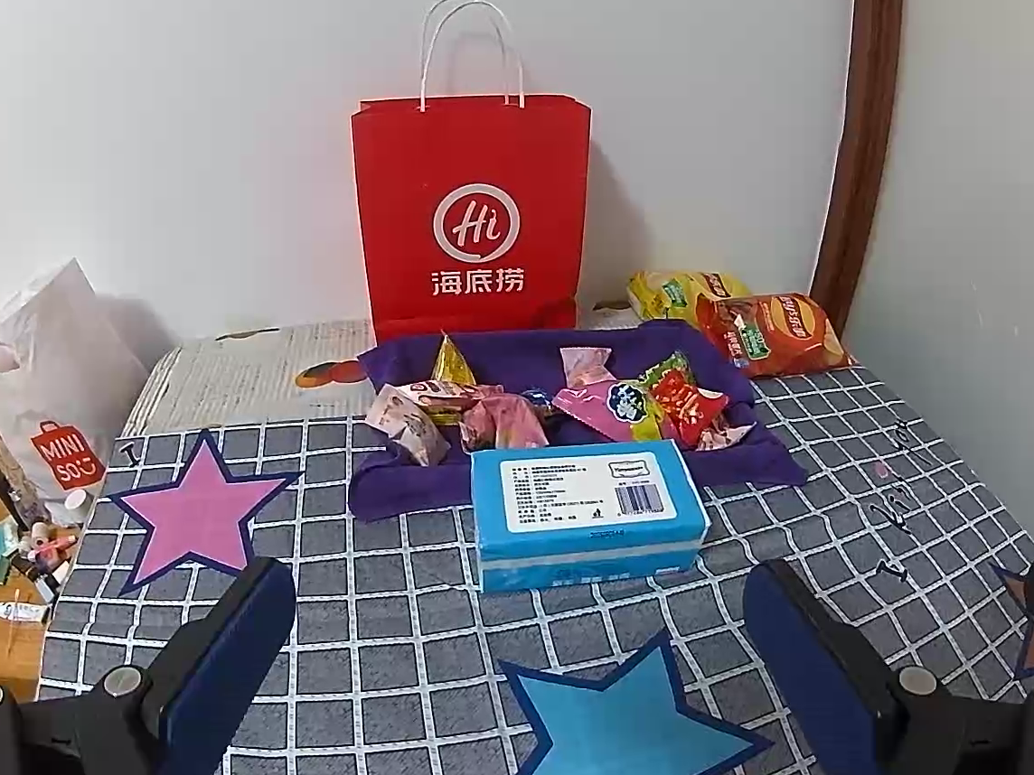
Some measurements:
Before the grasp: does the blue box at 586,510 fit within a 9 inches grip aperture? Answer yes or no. yes
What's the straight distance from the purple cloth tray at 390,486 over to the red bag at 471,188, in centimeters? 28 centimeters
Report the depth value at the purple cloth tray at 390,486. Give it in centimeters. 41 centimeters
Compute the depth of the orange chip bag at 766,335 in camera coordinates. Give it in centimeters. 58 centimeters
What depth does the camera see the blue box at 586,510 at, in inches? 14 inches
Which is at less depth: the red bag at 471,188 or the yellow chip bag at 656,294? the red bag
